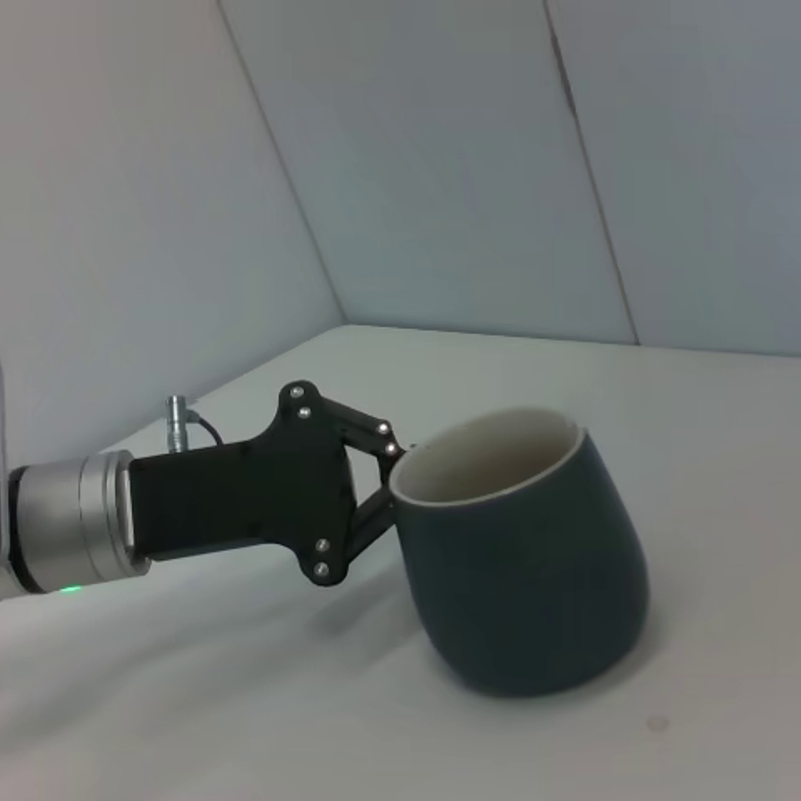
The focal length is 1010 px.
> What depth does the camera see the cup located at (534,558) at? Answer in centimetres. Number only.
37.4
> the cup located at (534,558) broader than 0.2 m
No.
